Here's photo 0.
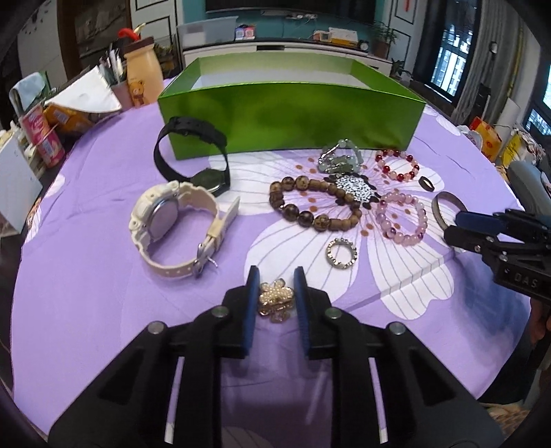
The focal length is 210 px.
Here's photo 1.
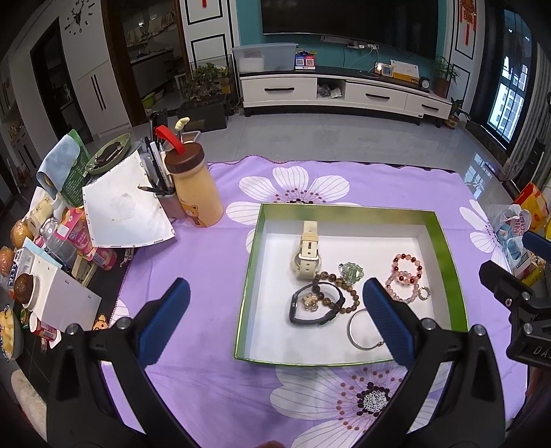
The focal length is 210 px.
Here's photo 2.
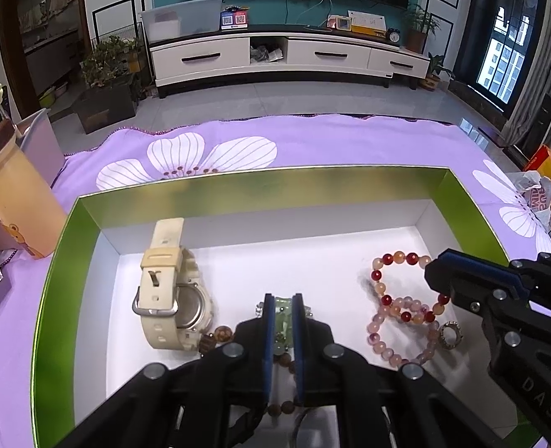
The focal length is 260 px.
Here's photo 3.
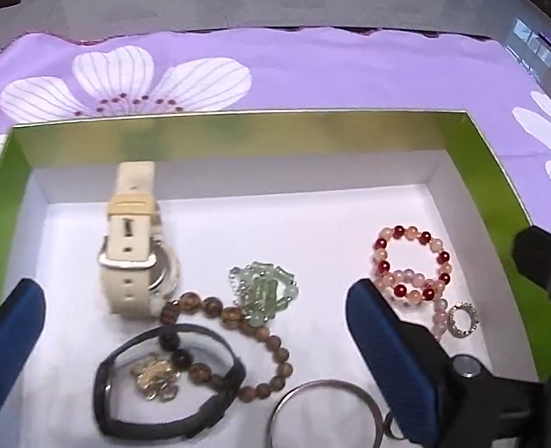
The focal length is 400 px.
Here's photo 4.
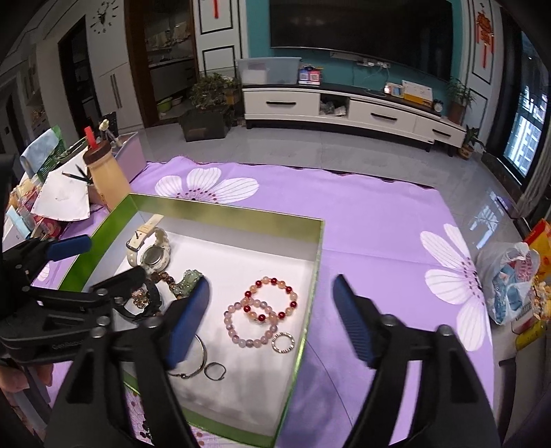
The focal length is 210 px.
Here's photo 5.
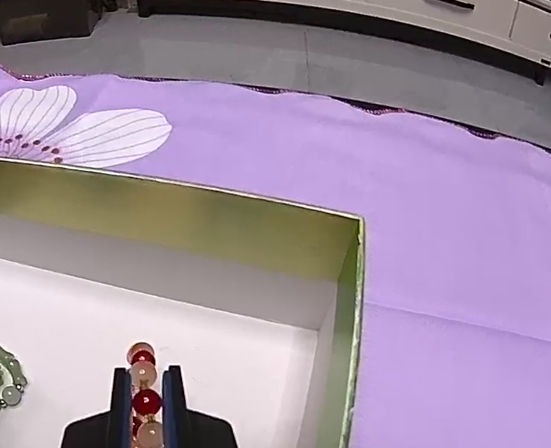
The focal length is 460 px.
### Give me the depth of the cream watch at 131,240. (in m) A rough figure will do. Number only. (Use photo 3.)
0.17

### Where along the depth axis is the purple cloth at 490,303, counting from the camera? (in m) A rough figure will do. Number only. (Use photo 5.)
0.24

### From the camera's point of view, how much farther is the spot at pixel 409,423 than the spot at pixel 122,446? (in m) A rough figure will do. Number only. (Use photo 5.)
0.10

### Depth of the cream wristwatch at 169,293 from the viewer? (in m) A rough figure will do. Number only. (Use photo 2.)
0.11

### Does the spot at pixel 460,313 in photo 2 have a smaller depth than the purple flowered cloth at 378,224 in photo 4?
yes

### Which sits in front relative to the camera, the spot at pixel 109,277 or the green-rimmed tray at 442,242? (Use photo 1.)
green-rimmed tray at 442,242

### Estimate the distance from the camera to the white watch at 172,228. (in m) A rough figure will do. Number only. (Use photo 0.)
0.15

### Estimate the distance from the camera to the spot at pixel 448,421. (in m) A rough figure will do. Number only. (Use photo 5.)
0.19

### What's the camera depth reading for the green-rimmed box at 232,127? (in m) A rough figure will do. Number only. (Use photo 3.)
0.21

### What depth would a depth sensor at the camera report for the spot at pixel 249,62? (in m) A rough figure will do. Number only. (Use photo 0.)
0.28

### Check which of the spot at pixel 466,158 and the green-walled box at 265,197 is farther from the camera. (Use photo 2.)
spot at pixel 466,158

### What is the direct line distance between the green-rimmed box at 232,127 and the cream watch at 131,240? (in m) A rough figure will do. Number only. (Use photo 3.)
0.08

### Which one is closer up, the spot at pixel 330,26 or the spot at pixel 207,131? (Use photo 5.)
spot at pixel 207,131

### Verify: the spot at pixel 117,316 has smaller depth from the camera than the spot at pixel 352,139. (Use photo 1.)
yes

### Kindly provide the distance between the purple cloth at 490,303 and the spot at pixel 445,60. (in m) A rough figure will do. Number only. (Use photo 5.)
1.63

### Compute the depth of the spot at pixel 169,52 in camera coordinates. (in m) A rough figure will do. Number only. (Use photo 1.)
2.35

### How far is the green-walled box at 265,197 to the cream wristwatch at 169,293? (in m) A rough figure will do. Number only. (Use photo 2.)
0.08

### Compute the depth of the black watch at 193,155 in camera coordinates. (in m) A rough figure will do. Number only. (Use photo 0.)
0.19

